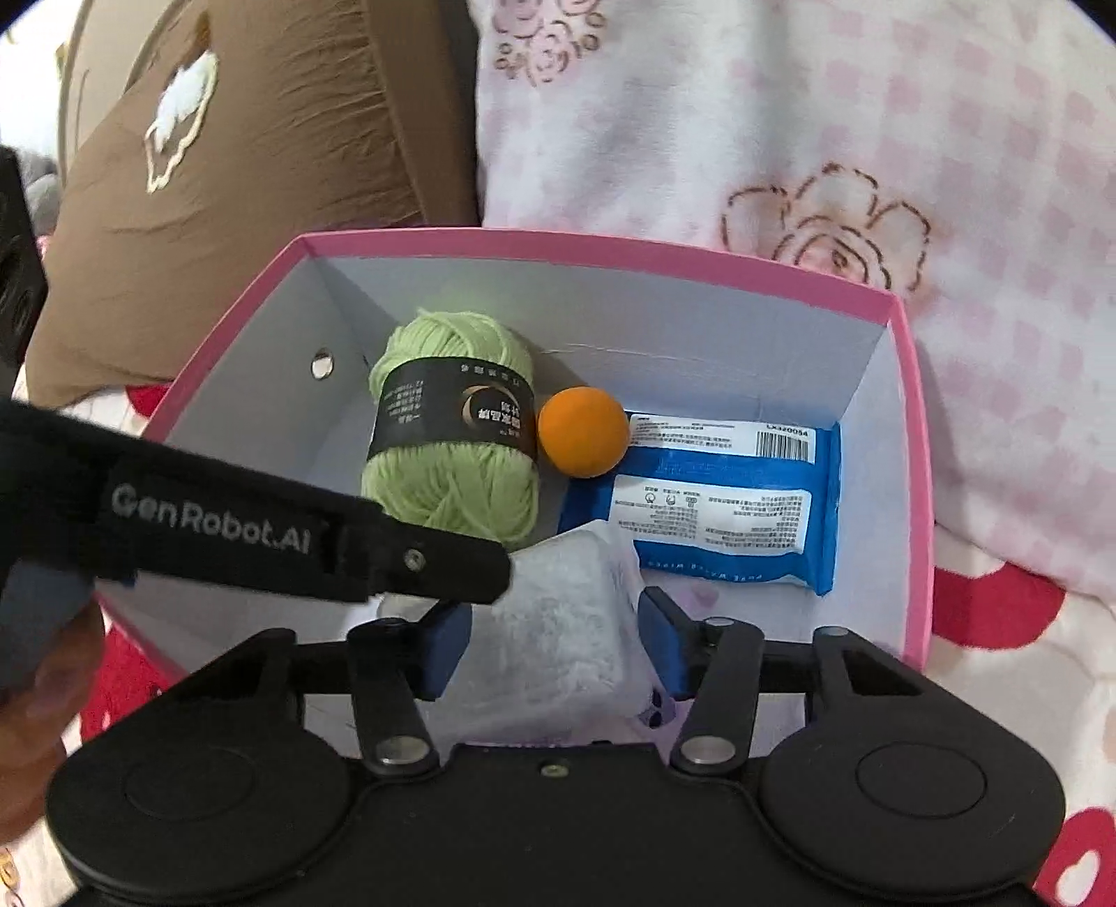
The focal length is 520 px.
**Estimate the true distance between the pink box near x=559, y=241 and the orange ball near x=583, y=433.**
approximately 71 millimeters

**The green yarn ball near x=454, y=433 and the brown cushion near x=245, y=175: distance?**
approximately 206 millimeters

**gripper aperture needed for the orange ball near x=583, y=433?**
approximately 36 millimeters

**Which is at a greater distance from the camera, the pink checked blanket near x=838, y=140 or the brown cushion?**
the brown cushion

